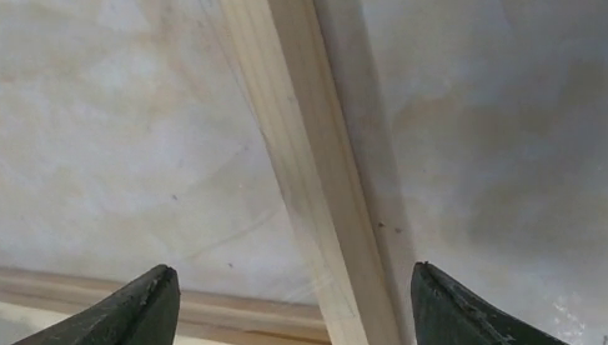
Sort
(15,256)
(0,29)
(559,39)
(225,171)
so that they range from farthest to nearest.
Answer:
(15,256) → (0,29) → (225,171) → (559,39)

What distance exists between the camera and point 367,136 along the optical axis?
156 mm

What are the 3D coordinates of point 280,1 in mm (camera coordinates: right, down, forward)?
(-6, -41, 134)

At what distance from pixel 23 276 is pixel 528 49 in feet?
0.961

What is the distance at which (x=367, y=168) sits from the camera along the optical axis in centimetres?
16.1

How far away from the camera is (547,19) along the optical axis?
0.120 meters

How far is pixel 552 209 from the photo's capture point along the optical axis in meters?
0.139

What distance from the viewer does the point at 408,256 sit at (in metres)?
0.169

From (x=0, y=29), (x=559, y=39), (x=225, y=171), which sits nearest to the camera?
(x=559, y=39)

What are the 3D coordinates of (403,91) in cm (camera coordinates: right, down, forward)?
(2.7, -2.1, 14.4)

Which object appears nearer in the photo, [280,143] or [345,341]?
[280,143]

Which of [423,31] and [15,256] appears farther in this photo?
[15,256]

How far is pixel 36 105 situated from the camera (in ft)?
0.745

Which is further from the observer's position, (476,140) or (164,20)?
(164,20)

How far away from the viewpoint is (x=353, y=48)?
0.146m

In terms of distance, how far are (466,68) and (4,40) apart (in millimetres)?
181

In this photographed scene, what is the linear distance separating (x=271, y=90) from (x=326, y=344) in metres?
0.098

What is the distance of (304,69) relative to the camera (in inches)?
5.57

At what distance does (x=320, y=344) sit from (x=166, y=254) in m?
0.081

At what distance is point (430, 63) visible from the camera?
5.41 inches

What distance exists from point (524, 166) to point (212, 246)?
0.409 feet

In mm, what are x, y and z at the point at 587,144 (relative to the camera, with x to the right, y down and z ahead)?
(67, -7, 127)

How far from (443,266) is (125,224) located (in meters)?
0.141
